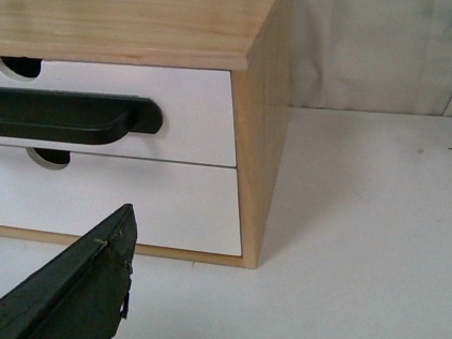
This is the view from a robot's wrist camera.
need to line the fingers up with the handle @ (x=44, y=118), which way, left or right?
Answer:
Left
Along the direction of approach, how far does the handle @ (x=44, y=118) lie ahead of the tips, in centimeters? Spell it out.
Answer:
Eighteen centimetres
